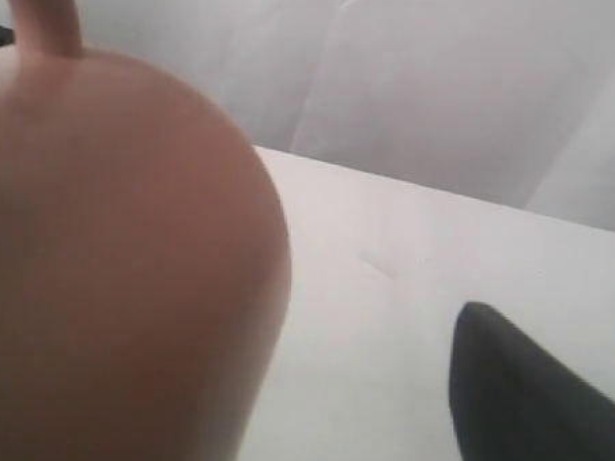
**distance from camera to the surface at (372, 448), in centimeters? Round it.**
About 37 cm.

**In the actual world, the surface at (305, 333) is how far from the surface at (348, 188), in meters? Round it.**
They're about 0.14 m apart.

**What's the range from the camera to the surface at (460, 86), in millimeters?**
Looks like 576 mm.

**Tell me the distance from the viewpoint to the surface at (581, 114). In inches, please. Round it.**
Somewhere near 23 in.

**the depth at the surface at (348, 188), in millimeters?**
Somewhere near 503 mm.

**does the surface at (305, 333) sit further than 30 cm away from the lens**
Yes.

